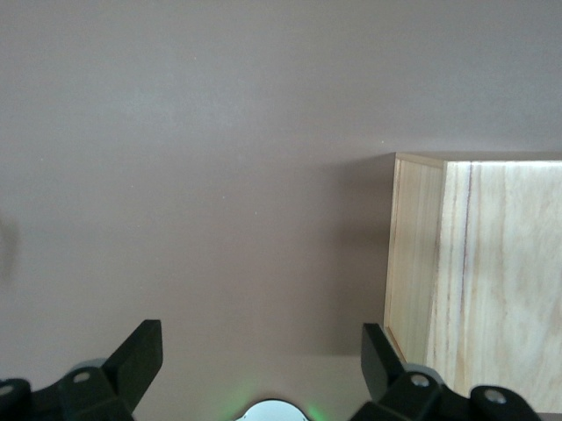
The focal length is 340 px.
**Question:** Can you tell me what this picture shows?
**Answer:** Two black gripper fingers are at the bottom edge, with a pale wooden box on the right against a plain greyish surface and a small white rounded object between the fingers.

**Question:** What's the range from the camera to the box at (475,281)?
**Answer:** 42.5 centimeters

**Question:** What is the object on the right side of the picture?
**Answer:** A pale wooden box

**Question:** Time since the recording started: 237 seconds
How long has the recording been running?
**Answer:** 237 seconds

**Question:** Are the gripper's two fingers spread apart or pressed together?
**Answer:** Spread apart

**Question:** How far does the camera sit from the spot at pixel (485,330)?
**Answer:** 44.0 centimeters

